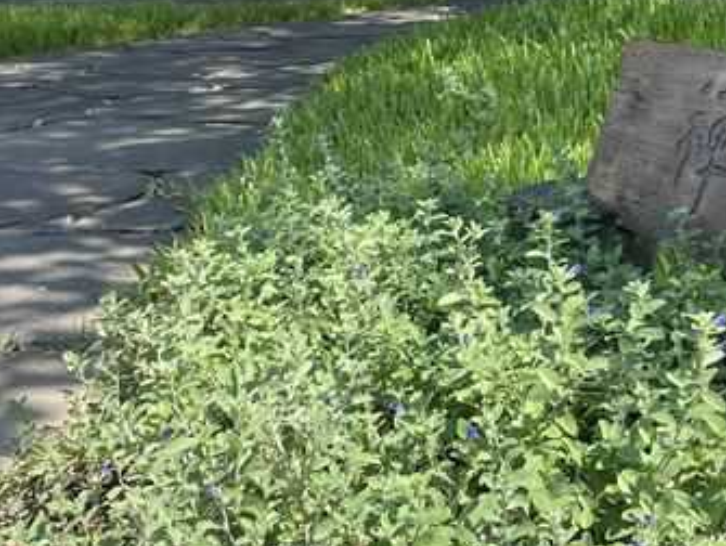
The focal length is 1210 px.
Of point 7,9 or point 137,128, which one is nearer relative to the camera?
point 137,128

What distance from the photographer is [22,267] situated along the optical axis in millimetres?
4443

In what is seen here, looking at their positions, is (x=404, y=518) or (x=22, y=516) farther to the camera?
(x=22, y=516)

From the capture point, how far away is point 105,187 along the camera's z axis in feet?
18.0

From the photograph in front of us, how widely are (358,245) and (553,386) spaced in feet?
2.86

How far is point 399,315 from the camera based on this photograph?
104 inches

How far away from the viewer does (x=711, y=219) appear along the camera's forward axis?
2.85 m

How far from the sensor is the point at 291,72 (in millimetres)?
8649

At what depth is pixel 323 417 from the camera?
194cm

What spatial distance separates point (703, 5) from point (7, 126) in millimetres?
3895

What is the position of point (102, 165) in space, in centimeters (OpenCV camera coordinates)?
(-124, -52, 589)

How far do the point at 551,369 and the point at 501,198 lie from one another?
4.58ft

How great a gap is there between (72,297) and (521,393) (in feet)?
7.75

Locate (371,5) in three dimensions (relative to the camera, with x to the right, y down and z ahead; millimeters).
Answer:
(96, -2881, 12868)

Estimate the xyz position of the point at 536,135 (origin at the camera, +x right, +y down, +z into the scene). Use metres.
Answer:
(0.63, -0.50, 4.37)

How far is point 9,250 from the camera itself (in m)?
4.64

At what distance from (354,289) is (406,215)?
718 millimetres

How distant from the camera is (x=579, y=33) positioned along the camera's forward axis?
6044 mm

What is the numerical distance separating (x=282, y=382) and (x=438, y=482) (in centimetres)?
32

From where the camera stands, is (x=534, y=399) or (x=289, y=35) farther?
(x=289, y=35)

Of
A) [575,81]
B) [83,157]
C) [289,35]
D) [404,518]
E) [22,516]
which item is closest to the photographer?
[404,518]

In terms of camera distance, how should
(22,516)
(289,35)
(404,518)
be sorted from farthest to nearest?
(289,35) → (22,516) → (404,518)

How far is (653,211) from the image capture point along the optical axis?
3076 millimetres
